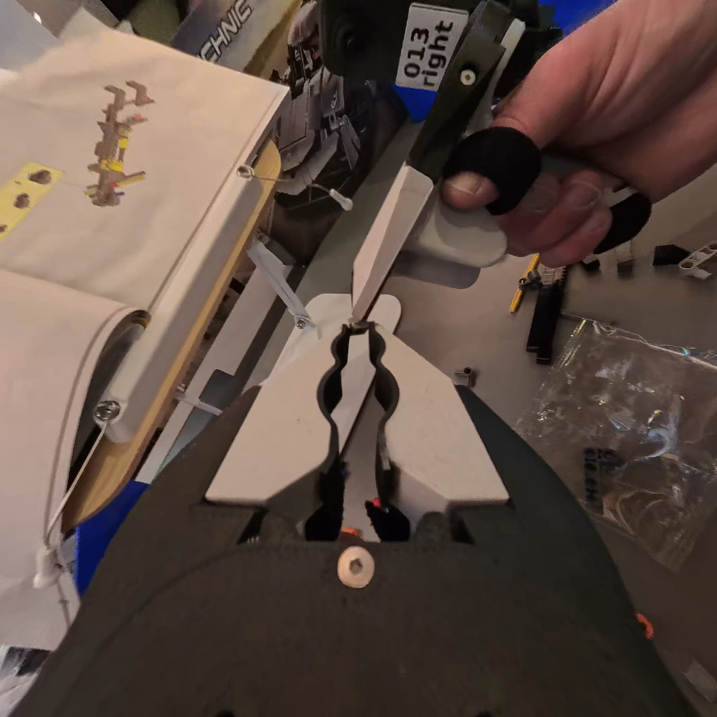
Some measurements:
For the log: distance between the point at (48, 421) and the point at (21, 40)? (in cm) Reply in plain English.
approx 486.6 cm
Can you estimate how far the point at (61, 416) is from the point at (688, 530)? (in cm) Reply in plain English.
It's about 30.9 cm.
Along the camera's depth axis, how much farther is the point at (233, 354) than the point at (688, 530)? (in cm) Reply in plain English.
Something like 36.2 cm.
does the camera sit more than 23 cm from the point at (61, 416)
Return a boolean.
false
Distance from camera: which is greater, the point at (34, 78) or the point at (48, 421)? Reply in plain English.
I think the point at (34, 78).
